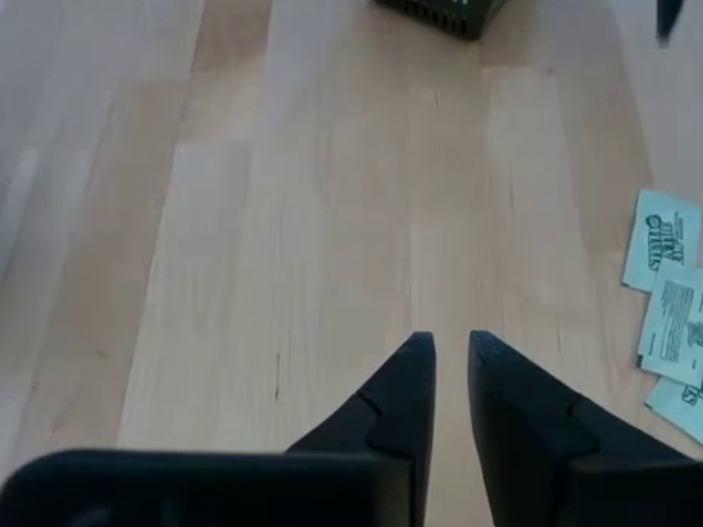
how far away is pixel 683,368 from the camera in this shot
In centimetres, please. approx. 23.0 centimetres
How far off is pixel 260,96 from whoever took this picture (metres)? approx. 0.320 metres
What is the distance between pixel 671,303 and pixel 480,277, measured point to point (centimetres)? approx. 10.0 centimetres
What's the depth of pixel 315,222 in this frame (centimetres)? approx. 28.1 centimetres
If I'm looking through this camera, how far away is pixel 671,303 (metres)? approx. 0.243 metres
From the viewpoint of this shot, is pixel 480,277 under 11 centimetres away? no
